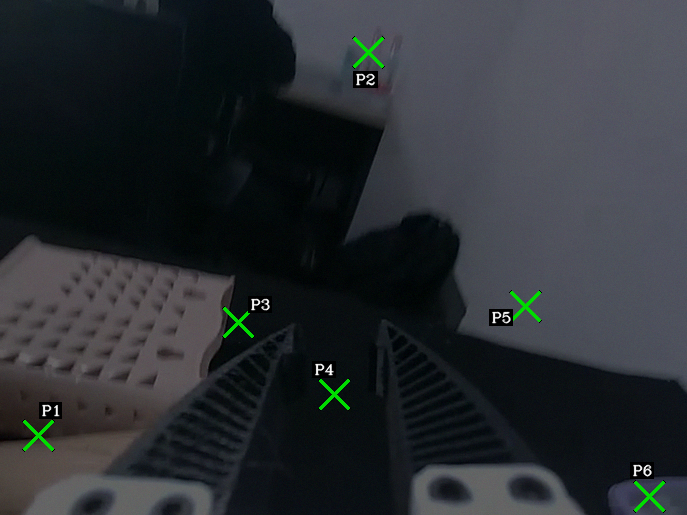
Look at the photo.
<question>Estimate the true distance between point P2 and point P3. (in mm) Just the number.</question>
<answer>1183</answer>
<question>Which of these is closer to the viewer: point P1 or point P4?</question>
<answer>point P1</answer>
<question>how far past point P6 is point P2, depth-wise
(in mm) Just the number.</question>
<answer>1033</answer>
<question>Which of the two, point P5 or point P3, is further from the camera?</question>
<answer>point P5</answer>
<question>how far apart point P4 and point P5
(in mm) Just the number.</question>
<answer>615</answer>
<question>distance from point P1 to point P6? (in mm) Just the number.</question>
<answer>451</answer>
